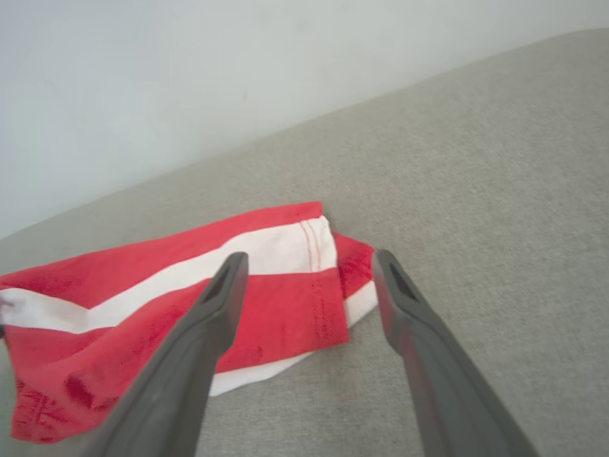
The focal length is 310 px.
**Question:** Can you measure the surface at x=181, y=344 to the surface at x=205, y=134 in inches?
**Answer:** 21.9 inches

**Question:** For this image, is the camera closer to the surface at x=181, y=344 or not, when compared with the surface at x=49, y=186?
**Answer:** yes

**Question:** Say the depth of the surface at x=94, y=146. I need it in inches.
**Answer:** 23.1 inches

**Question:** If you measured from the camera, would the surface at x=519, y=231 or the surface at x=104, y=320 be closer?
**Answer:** the surface at x=519, y=231

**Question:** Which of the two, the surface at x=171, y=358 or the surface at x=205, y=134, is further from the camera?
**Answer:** the surface at x=205, y=134

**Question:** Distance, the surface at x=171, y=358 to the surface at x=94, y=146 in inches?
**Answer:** 25.7 inches

